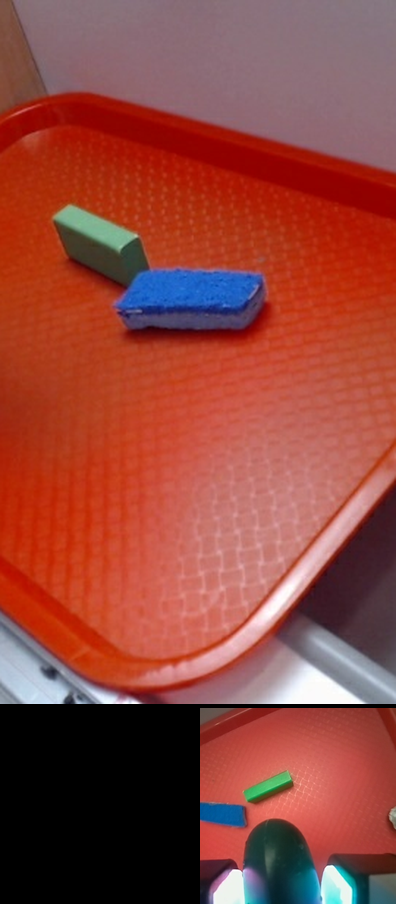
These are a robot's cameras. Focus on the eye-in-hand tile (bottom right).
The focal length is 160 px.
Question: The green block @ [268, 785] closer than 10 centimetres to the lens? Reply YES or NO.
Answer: NO

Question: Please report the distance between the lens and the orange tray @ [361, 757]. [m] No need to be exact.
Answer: I'd estimate 0.22 metres.

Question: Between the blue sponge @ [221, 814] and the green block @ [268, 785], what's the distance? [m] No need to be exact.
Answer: Around 0.08 metres, point to point.

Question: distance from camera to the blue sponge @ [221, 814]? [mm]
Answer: 202 millimetres from the camera.

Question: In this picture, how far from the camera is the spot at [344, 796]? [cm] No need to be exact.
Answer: Maybe 22 centimetres.

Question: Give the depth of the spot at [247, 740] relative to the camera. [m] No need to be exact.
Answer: It's 0.22 metres away.

